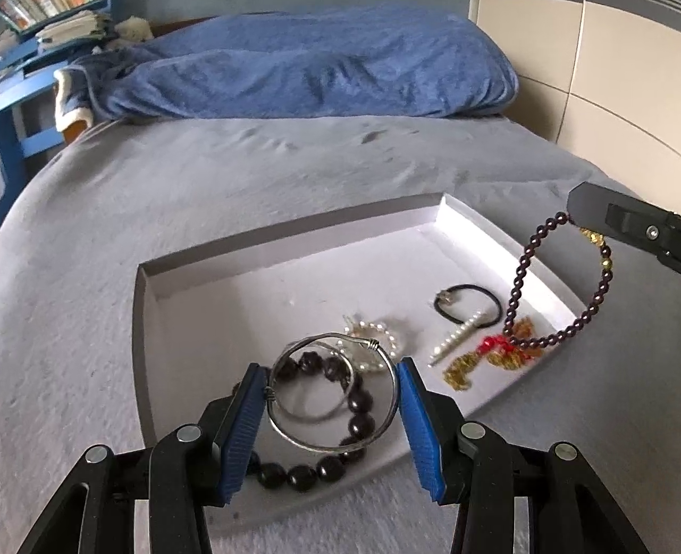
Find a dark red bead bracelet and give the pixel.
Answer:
[518,283]

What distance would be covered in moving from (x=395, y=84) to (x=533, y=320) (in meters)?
0.828

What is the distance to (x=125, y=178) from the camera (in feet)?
1.365

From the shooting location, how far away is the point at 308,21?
2.718 feet

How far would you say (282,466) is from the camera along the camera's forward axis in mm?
145

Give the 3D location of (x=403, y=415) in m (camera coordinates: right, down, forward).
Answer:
(0.022, 0.047, 0.104)

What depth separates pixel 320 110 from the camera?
799 millimetres

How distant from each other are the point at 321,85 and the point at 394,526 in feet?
2.994

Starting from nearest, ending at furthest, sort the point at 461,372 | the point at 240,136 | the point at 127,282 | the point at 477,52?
the point at 461,372
the point at 127,282
the point at 240,136
the point at 477,52

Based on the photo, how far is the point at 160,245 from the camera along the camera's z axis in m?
0.292

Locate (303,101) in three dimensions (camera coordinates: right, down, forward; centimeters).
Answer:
(-9.5, -46.3, 77.6)

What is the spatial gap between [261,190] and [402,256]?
200 mm

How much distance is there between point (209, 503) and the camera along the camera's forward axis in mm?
60

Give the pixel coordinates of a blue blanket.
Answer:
[310,64]

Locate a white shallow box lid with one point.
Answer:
(278, 267)

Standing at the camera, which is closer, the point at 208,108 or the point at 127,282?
the point at 127,282

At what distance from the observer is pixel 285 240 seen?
0.262 meters

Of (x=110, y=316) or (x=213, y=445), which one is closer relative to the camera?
(x=213, y=445)

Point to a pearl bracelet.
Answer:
[377,332]

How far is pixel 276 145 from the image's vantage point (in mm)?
515

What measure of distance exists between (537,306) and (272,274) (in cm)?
22.6

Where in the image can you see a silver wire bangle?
(332, 442)
